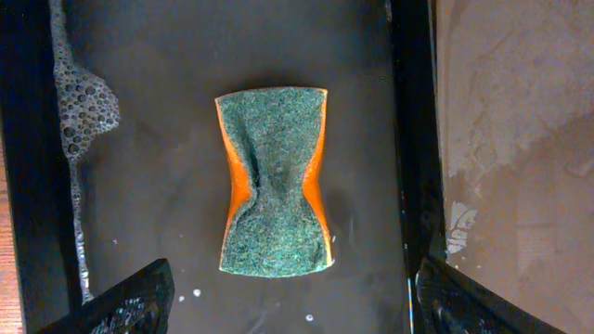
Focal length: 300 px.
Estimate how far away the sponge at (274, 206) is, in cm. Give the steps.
Physical size: about 8.9 cm
Endpoints: (272, 88), (276, 278)
Size in the image = sqrt((276 - 272)^2 + (278 - 88)^2) = 190 px
Depth = focal length * physical size / size in the image = 300 * 8.9 / 190 = 14.1 cm
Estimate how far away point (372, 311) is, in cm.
16.9
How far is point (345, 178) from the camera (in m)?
0.166
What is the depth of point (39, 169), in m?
0.141
